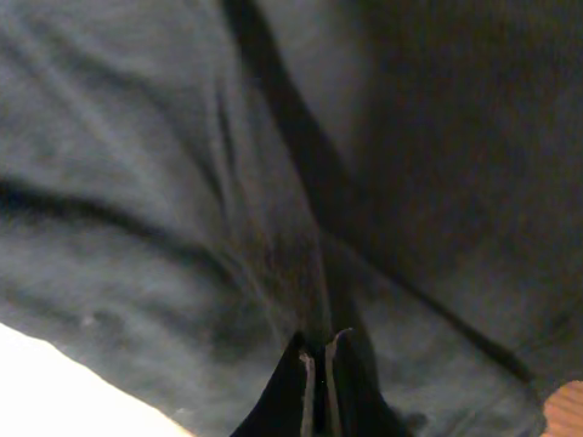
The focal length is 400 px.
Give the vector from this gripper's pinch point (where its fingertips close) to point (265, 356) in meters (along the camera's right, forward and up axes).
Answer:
(-0.014, 0.025, -0.007)

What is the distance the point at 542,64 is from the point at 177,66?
0.371 ft

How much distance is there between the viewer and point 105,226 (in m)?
0.106

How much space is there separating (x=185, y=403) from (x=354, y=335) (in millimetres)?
56

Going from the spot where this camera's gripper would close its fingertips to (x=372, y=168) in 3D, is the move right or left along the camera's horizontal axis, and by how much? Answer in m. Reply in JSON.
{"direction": "right", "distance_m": 0.019}

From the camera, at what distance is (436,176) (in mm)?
123

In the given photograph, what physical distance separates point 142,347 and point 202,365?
0.69 inches

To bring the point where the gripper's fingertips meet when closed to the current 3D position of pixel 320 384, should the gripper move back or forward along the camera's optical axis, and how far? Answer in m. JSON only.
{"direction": "back", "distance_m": 0.023}

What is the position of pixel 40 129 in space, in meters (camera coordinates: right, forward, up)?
(-0.061, 0.100, 0.022)

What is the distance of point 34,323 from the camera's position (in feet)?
0.353

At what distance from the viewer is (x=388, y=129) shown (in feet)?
0.383

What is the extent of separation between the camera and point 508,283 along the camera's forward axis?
0.137 m

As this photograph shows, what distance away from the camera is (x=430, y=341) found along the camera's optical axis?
133 mm

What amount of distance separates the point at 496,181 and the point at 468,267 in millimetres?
31

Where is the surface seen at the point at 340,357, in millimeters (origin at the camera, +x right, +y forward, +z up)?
(10, 79, -28)

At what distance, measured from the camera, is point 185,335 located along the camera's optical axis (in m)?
0.113

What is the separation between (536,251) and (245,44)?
12.1 centimetres

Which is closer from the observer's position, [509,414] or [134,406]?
[134,406]

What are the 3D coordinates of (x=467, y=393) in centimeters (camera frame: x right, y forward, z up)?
(6.4, 13.9, -6.4)

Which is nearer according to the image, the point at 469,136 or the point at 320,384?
the point at 320,384

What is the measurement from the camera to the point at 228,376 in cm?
11.8

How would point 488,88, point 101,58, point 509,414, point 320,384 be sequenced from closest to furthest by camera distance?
point 320,384, point 101,58, point 488,88, point 509,414

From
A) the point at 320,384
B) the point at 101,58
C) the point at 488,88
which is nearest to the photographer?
the point at 320,384

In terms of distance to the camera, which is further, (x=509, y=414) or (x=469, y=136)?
(x=509, y=414)

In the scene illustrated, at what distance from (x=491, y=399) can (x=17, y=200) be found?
0.540 feet

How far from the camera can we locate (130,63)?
0.329 feet

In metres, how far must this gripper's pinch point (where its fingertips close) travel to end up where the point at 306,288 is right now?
0.030
